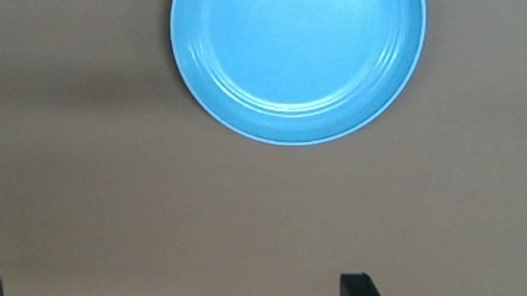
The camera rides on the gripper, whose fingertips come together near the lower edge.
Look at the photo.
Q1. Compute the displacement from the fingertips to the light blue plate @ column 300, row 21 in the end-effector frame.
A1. 0.085 metres to the right, 0.070 metres up and 0.302 metres forward from the fingertips.

